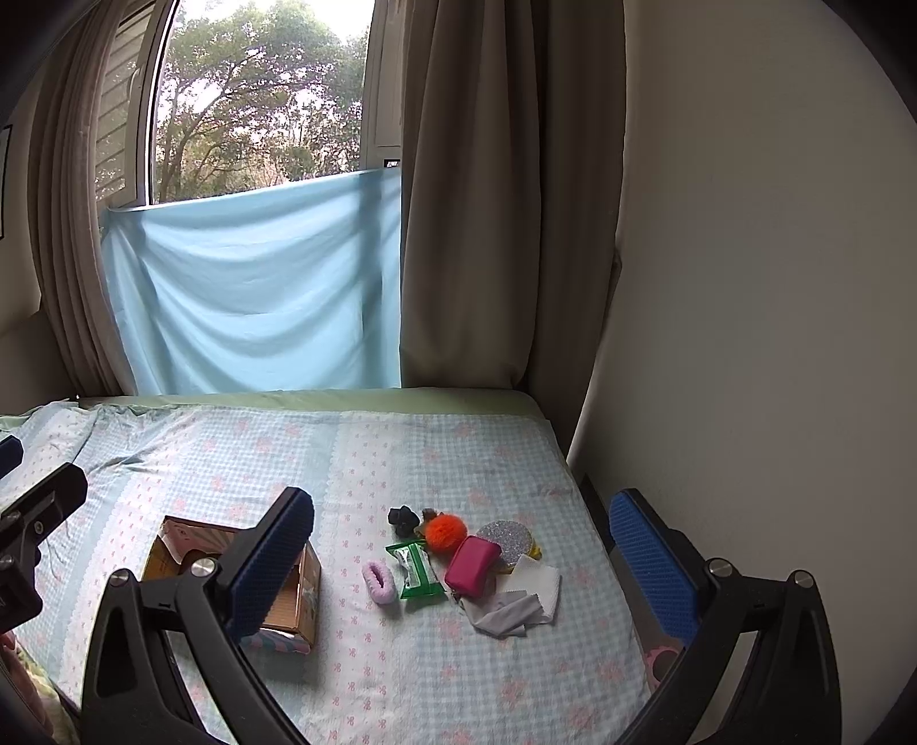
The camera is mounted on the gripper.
How wide does the orange pom-pom measure (cm)?
6.4
The green tissue packet or the dark scrunchie at <403, 519>: which one is farther away from the camera?
dark scrunchie
camera to the glittery silver disc distance pls
Use cm.
58.4
